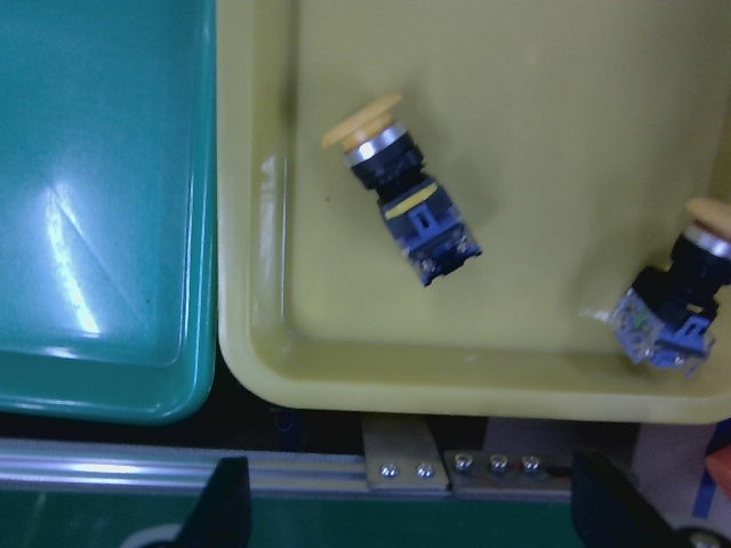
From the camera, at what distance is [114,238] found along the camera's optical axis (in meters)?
0.252

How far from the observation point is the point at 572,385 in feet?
0.825

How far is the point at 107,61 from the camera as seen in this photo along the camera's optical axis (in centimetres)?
23.3

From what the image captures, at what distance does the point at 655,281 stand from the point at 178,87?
234 millimetres

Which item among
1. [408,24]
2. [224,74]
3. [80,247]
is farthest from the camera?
[80,247]

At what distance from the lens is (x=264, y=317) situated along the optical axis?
0.245 meters

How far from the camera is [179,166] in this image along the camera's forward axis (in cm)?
24.5

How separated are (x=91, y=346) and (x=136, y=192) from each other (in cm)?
8.2

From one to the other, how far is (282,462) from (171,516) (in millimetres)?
47

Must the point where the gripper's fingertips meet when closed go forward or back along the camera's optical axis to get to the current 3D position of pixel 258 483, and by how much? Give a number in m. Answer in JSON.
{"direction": "forward", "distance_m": 0.050}

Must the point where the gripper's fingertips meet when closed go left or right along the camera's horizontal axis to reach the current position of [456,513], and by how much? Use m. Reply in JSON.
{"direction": "right", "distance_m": 0.024}

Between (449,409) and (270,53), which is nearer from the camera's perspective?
(270,53)

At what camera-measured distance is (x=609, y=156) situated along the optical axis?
0.820 ft

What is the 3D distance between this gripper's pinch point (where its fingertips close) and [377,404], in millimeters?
86

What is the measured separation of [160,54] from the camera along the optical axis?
23.3 cm

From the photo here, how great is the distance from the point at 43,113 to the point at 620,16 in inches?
10.26

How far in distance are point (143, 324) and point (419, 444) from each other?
146mm

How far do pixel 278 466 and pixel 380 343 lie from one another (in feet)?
0.258

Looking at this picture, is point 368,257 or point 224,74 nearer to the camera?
point 224,74

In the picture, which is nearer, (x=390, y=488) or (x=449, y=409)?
(x=390, y=488)

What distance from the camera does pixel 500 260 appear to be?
10.28 inches

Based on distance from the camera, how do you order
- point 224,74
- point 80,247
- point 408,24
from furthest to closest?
point 80,247 → point 408,24 → point 224,74

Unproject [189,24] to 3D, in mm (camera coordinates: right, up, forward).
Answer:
(-77, 108, 230)

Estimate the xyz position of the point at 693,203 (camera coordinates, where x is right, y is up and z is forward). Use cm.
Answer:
(14.5, 3.1, 23.6)

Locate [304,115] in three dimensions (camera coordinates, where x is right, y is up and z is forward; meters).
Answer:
(-0.029, 0.072, 0.241)

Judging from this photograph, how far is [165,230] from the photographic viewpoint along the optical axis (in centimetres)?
25.2

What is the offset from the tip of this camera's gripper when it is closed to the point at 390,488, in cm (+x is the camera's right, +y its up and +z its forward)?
(-0.3, -2.7, 5.1)
